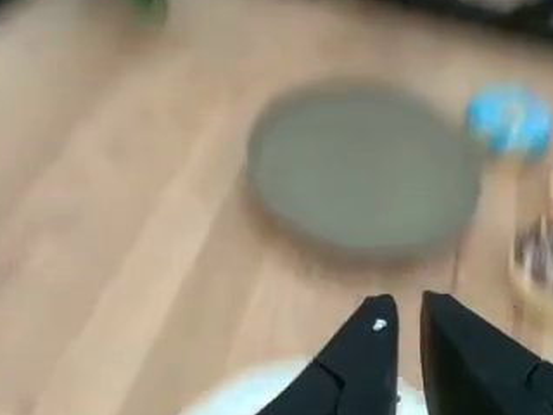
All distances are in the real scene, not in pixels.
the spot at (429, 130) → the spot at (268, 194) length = 164mm
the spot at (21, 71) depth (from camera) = 539mm
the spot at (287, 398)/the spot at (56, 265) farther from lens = The spot at (56, 265)
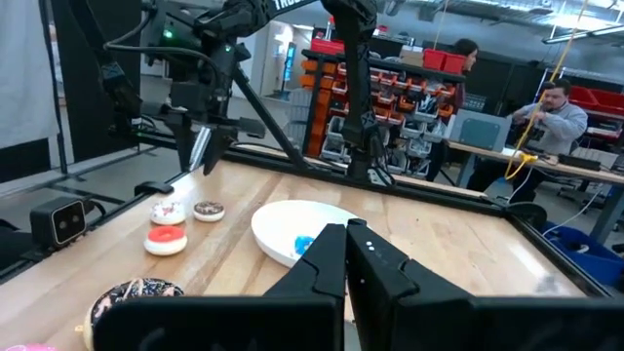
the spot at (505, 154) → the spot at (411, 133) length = 639mm
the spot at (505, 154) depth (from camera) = 2105mm
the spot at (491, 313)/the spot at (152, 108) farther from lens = The spot at (152, 108)
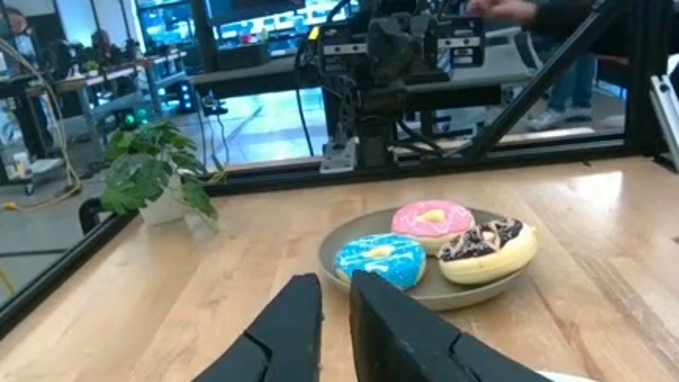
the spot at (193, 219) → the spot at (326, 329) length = 321mm
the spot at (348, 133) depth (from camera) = 790mm
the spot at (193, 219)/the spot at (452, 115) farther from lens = The spot at (452, 115)
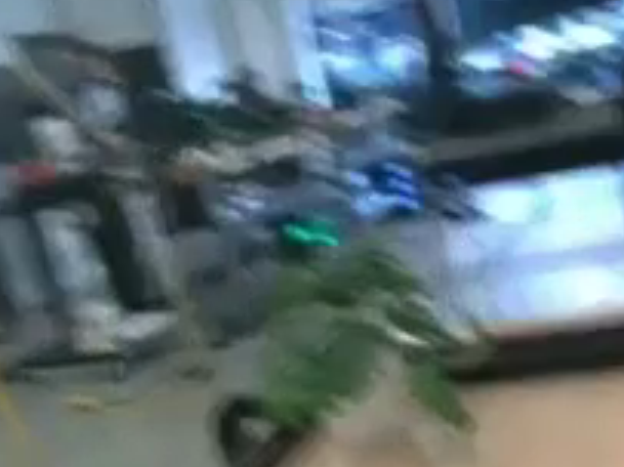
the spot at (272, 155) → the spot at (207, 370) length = 1019mm
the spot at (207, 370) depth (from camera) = 4106mm
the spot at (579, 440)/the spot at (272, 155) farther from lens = The spot at (272, 155)
